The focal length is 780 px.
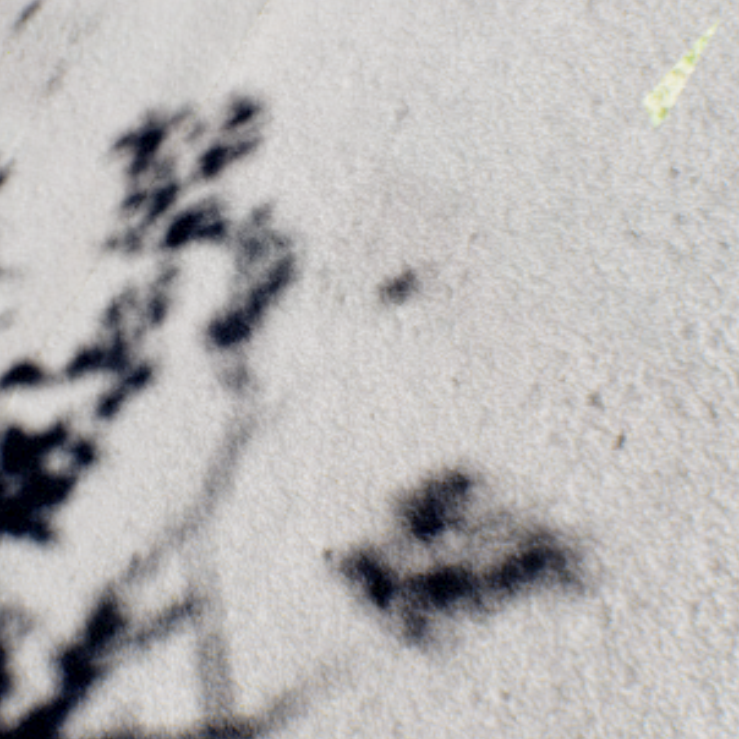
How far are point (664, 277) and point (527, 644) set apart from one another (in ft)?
4.47

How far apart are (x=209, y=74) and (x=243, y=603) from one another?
2541 mm

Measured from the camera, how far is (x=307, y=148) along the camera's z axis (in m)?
3.58

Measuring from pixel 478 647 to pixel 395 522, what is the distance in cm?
49

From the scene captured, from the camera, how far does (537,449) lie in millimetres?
3053

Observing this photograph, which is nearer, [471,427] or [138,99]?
[471,427]

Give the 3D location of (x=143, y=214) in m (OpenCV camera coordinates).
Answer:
(-1.16, -0.80, 3.81)

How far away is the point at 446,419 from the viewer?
317 cm

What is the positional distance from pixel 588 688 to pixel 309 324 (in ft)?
5.29

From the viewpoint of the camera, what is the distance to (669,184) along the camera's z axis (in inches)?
121

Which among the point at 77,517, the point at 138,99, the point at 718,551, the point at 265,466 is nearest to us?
the point at 718,551

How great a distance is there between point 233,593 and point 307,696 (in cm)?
46

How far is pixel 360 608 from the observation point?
10.3 feet

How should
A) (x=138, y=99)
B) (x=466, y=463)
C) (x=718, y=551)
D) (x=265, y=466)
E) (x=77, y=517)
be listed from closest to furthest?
(x=718, y=551) < (x=466, y=463) < (x=265, y=466) < (x=77, y=517) < (x=138, y=99)

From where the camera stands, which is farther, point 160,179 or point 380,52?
point 160,179

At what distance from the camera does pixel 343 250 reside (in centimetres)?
343

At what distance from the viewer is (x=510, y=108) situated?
10.9ft

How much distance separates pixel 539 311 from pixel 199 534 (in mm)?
1660

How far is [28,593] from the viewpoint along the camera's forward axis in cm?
359

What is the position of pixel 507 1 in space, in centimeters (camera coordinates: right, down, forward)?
(61, -165, 340)

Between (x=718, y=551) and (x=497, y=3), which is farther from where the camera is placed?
(x=497, y=3)

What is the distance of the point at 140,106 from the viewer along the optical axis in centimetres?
396

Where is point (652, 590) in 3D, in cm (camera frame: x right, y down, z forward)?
(88, 67, 287)
